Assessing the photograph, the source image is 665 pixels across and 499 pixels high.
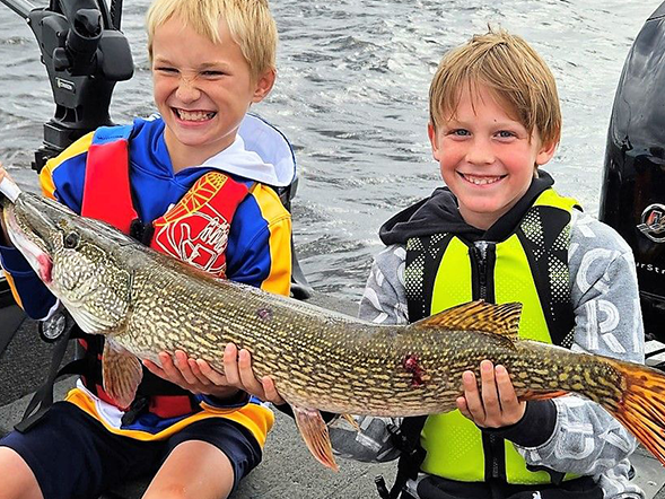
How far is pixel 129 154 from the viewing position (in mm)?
2800

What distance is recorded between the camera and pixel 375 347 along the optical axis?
82.0 inches

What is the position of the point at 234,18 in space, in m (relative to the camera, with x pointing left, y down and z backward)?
(0.26, -0.62, -2.62)

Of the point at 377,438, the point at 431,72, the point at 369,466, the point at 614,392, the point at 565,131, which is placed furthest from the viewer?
the point at 431,72

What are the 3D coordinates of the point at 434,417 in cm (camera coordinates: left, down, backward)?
(-24, 40, -232)

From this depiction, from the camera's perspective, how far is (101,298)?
2.36 m

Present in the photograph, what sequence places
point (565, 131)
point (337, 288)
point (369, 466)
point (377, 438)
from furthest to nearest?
point (565, 131) → point (337, 288) → point (369, 466) → point (377, 438)

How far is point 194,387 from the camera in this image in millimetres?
2414

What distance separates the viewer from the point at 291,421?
127 inches

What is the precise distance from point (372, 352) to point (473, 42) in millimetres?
824

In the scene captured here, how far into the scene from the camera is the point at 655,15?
11.7 feet

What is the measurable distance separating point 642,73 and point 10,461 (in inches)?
94.7

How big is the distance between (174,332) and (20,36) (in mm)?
4444

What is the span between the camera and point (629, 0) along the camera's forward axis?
13630 millimetres

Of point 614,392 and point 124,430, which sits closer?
point 614,392

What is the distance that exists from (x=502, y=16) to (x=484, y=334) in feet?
36.3

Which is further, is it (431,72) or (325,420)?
(431,72)

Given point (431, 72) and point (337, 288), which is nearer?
point (337, 288)

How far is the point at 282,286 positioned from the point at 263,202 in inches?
9.5

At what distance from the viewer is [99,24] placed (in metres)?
3.23

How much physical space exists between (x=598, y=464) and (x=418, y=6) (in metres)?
10.8

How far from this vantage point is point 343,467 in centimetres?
292

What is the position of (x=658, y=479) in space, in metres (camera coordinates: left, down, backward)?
(-0.95, 0.67, -2.85)
